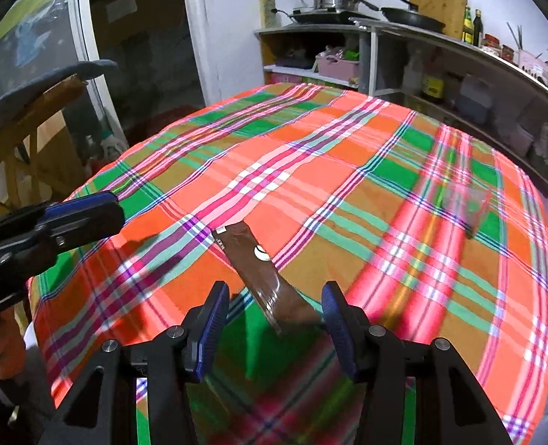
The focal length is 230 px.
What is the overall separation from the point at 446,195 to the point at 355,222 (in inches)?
4.52

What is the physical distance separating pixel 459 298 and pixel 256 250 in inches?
5.68

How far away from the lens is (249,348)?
0.365ft

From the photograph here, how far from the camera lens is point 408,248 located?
0.144m

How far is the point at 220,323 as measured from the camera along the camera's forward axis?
0.310ft

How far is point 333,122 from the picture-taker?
11.34 inches

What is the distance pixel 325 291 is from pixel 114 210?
0.385 ft

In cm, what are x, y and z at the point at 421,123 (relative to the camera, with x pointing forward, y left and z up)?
(28.2, -23.0, 15.6)

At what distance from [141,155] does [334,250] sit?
0.968ft

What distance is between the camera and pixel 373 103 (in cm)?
33.2

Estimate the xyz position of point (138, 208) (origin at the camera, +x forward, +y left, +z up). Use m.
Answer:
(0.201, 0.135, 0.015)

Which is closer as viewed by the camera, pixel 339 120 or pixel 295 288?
pixel 295 288

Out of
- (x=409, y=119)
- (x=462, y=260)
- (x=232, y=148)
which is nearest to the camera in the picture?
(x=462, y=260)

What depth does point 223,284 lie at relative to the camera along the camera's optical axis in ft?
0.364

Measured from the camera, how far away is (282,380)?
97 millimetres

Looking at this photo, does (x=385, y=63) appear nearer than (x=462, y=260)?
No

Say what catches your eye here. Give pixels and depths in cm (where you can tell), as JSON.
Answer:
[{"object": "flat brown wrapper", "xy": [260, 274], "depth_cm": 13.7}, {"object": "wooden chair", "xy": [32, 128]}, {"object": "plaid tablecloth", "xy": [313, 158], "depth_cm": 22.3}, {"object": "clear plastic cup", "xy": [466, 207]}]

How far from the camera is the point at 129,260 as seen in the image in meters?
0.154
